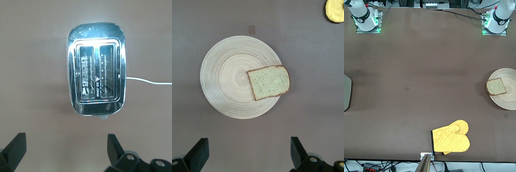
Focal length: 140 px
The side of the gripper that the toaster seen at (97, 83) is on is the right.
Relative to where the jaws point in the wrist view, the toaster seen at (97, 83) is 4.2 centimeters up.
